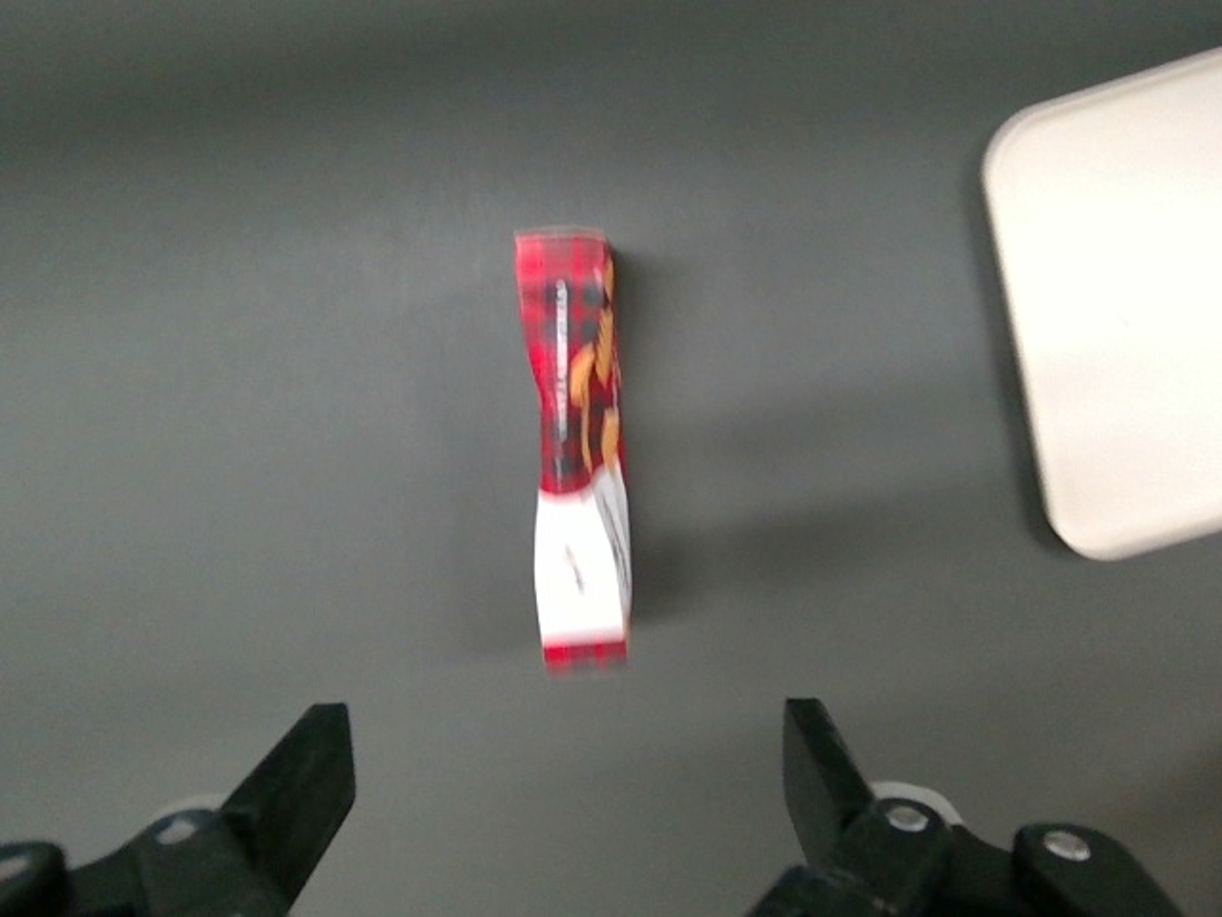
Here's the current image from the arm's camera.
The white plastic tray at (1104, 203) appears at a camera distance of 16.7 in.
